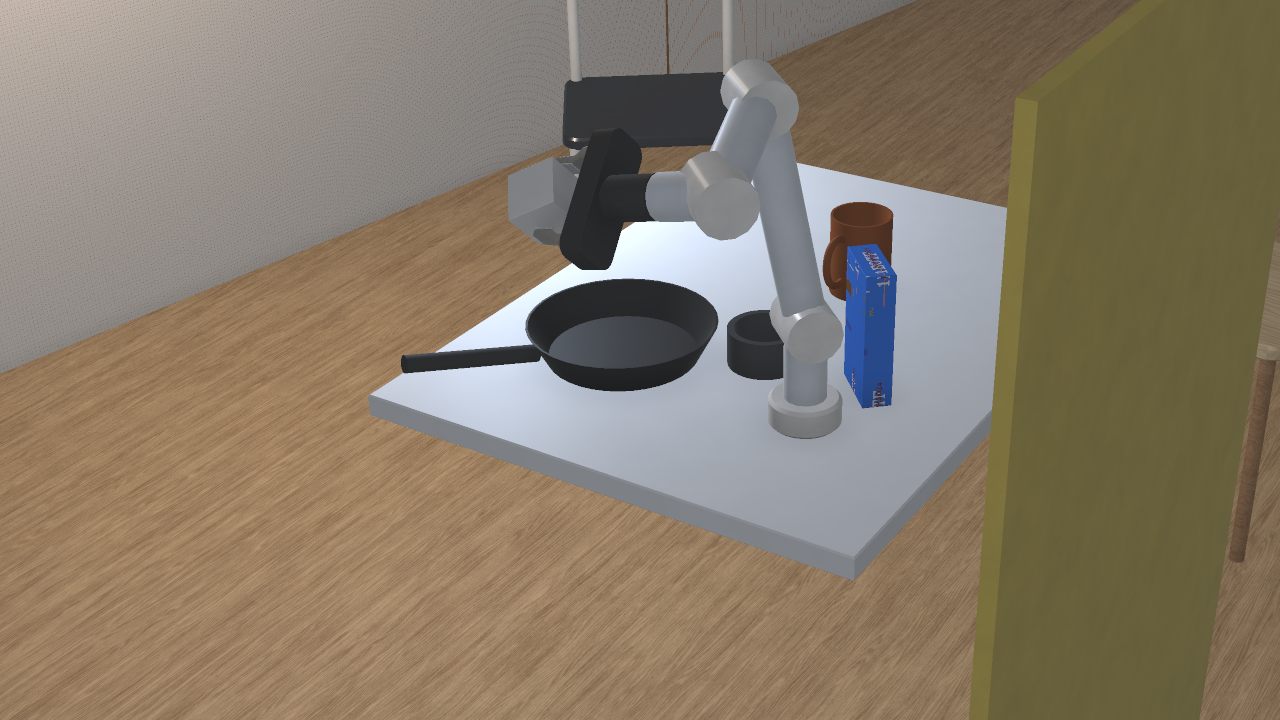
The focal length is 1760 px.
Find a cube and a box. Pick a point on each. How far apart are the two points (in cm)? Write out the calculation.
Cube: pixel (540, 196), depth ≈ 181.0 cm
Box: pixel (870, 325), depth ≈ 201.1 cm
Gap across the image ≈ 38.8 cm
Depth gap = 201.1 - 181.0 = 20.1 cm
Distance = √(gap across the image² + depth gap²) = √(38.8² + 20.1²) = 43.7 cm
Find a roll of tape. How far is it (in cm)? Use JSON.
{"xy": [755, 346], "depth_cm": 211.1}
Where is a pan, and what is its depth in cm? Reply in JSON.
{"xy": [602, 336], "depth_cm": 223.4}
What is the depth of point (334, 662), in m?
3.124
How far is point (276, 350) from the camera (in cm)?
415.9
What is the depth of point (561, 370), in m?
2.123
